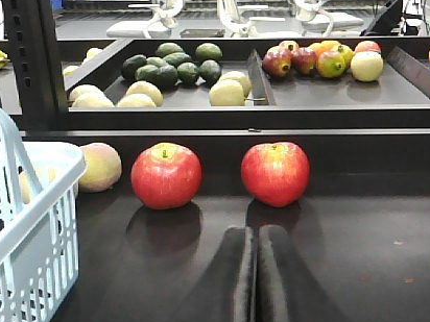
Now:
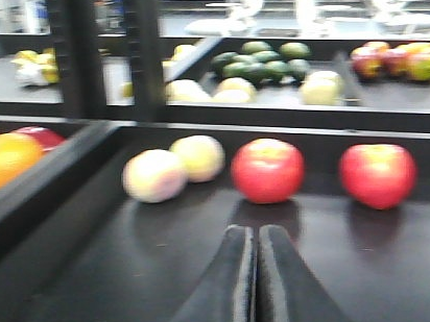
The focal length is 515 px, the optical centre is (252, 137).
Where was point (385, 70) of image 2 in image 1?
[295, 68]
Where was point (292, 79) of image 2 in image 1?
[202, 80]
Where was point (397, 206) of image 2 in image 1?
[296, 203]
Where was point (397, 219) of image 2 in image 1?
[295, 215]
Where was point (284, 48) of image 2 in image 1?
[200, 49]
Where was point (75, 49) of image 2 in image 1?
out of view
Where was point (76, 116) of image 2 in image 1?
out of view
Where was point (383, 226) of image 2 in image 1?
[281, 223]
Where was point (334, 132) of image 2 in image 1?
[237, 133]
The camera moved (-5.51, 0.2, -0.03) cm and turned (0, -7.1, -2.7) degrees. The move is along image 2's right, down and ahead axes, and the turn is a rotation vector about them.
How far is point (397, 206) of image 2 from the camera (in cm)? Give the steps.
In image 1: (296, 203)
Lens distortion: small
Without the rotation = (296, 203) rotated by (0, 7.1, 2.7) degrees = (358, 208)
Parallax in x = 358 − 397 = -39 px
Pixels from centre = 358 − 252 = 106 px
Depth = (focal length × move right − pixels from centre × move ahead) ÷ parallax = (515 × (-5.51) − 106 × (-0.03)) ÷ (-39) = (-2837.65 − (-3.18)) ÷ (-39) = -2834.47 ÷ (-39) = 72.7 cm
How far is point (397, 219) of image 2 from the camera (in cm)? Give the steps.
In image 1: (295, 215)
Lens distortion: small
Without the rotation = (295, 215) rotated by (0, 7.1, 2.7) degrees = (356, 220)
Parallax in x = 356 − 397 = -41 px
Pixels from centre = 356 − 252 = 104 px
Depth = (focal length × move right − pixels from centre × move ahead) ÷ parallax = (515 × (-5.51) − 104 × (-0.03)) ÷ (-41) = (-2837.65 − (-3.12)) ÷ (-41) = -2834.53 ÷ (-41) = 69.1 cm
